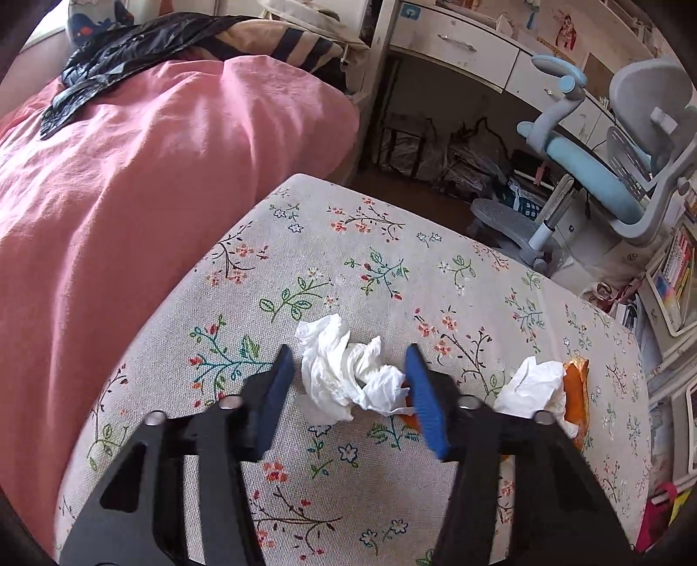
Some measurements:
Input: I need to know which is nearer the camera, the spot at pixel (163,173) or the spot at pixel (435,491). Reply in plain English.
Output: Checking the spot at pixel (163,173) against the spot at pixel (435,491), the one with less depth is the spot at pixel (435,491).
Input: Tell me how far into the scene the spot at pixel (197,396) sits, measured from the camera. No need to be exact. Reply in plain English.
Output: The distance between the camera and the spot at pixel (197,396) comes out to 103 millimetres.
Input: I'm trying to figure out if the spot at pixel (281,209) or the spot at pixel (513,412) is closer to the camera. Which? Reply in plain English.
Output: The spot at pixel (281,209) and the spot at pixel (513,412) differ in depth, and the closer of them is the spot at pixel (513,412).
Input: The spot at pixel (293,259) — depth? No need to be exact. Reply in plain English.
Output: The depth of the spot at pixel (293,259) is 164 millimetres.
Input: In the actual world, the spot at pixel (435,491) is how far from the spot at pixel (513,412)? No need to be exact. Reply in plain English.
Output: Straight-line distance, the spot at pixel (435,491) to the spot at pixel (513,412): 55 millimetres.
